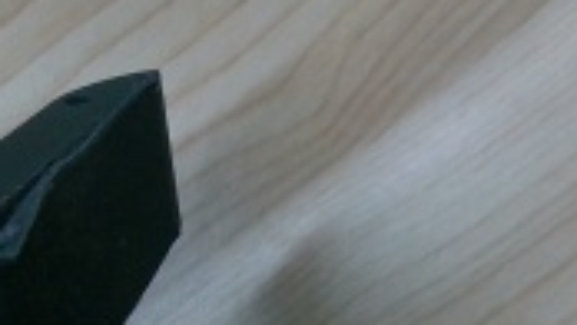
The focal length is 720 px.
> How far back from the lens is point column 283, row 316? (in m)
0.122 m
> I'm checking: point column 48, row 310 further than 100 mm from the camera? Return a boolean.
False
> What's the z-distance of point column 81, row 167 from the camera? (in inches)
3.2 in
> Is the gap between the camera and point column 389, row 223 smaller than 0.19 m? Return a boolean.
True
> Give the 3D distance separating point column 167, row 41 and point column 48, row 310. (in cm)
8.1 cm
